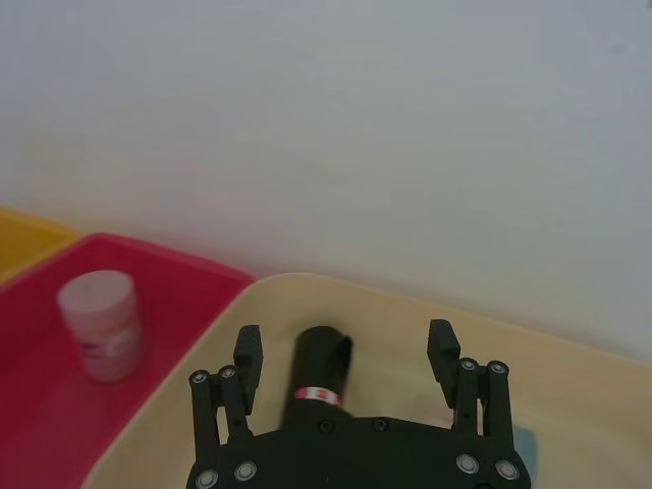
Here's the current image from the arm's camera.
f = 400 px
[request] Is point (152,344) out past 50 centimeters from the camera? Write 1 for yes and 0 for no.
[reply] 0
[request] What is the distance between the camera and point (293,38)? Report lengths in centimeters.
[reply] 30.4
[request] Please tell me the depth of point (531,258) as seen from the camera. Report lengths in centimeters.
[reply] 32.9
[request] Tell me the distance between the camera and point (341,444). Report lengths in centimeters.
[reply] 10.5
